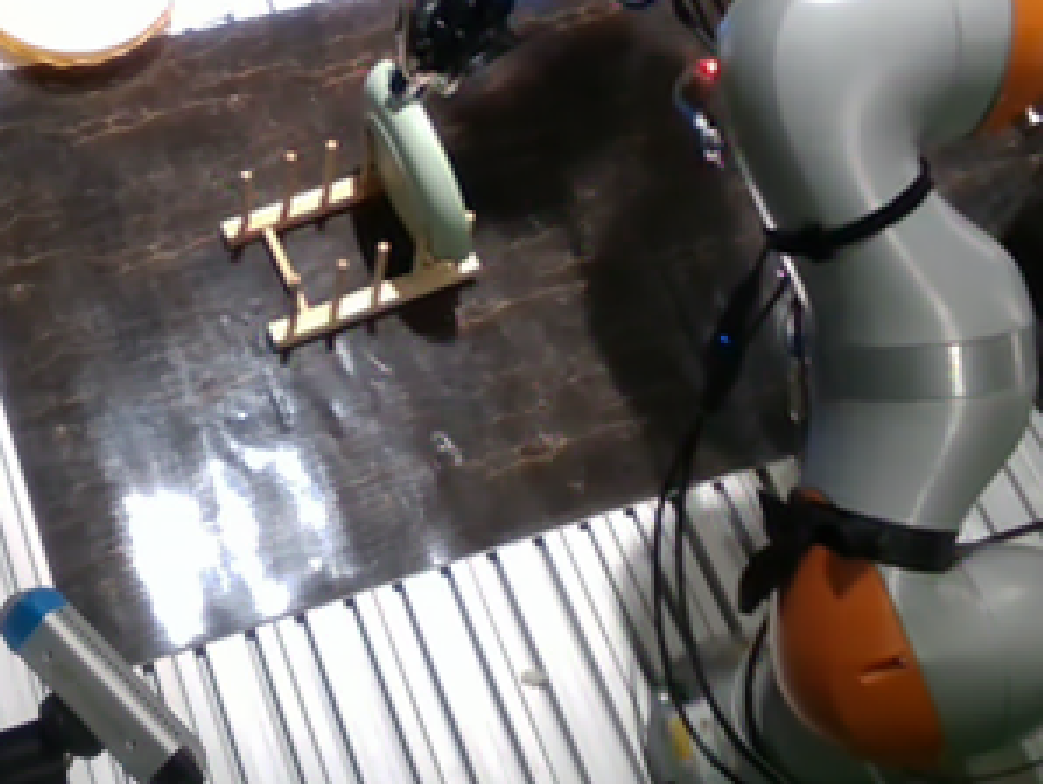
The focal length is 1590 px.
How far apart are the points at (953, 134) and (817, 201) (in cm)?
10.0
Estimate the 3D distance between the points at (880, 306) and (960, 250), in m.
0.06
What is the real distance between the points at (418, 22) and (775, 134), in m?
0.42
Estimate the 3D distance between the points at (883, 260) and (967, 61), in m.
0.12
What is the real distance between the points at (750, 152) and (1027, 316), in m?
0.20
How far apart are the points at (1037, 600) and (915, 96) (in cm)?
32.5
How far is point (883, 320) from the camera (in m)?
0.95
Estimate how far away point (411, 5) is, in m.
1.29
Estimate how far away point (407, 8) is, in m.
1.29
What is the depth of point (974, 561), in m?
1.00
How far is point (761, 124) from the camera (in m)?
0.95
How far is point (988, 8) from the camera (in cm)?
92.5
